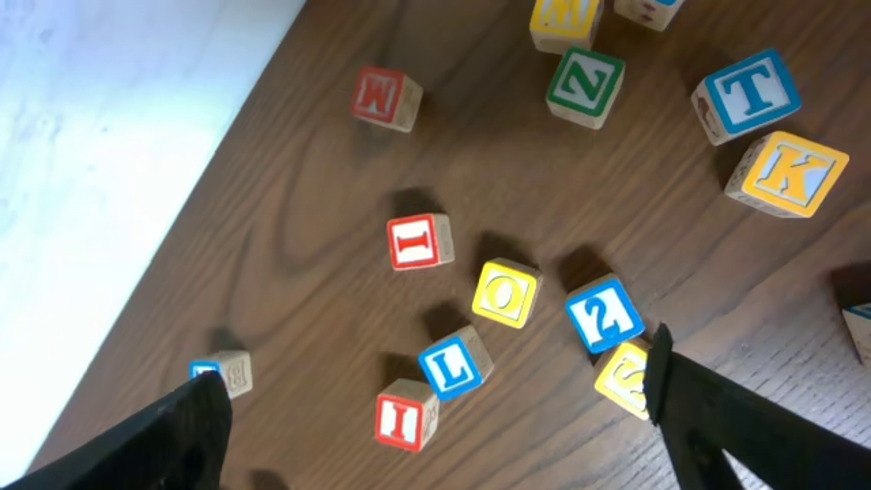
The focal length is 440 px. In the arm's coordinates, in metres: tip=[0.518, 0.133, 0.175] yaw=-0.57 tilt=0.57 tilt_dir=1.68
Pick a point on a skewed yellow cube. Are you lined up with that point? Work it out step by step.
Skewed yellow cube: at (564, 22)
Where the gripper would land: (545, 303)
Offset right in the image ≈ 0.014 m
Offset up in the image ≈ 0.149 m
Image right, in the arm's axes = (cos(yaw), sin(yaw)) = (cos(-0.57), sin(-0.57)) = (0.842, -0.540)
Image up, in the arm's axes = (-sin(yaw), cos(yaw)) = (0.540, 0.842)
Move = offset right × image right + offset up × image up = 0.014 × (0.842, -0.540) + 0.149 × (0.540, 0.842) = (0.092, 0.118) m
New position = tip + move = (0.518, 0.133) + (0.092, 0.118) = (0.610, 0.251) m
Distance to move = √(0.092² + 0.118²) = 0.150 m
Lined up (within 0.02 m)? 0.150 ≥ 0.02, so no
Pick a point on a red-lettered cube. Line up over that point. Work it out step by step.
Red-lettered cube: at (388, 94)
Where the gripper would land: (545, 303)
Offset right in the image ≈ -0.085 m
Offset up in the image ≈ 0.122 m
Image right, in the arm's axes = (cos(yaw), sin(yaw)) = (cos(-0.57), sin(-0.57)) = (0.842, -0.540)
Image up, in the arm's axes = (-sin(yaw), cos(yaw)) = (0.540, 0.842)
Move = offset right × image right + offset up × image up = -0.085 × (0.842, -0.540) + 0.122 × (0.540, 0.842) = (-0.006, 0.149) m
New position = tip + move = (0.518, 0.133) + (-0.006, 0.149) = (0.512, 0.282) m
Distance to move = √((-0.006)² + 0.149²) = 0.149 m
Lined up before moving (within 0.02 m)? 0.149 ≥ 0.02, so no
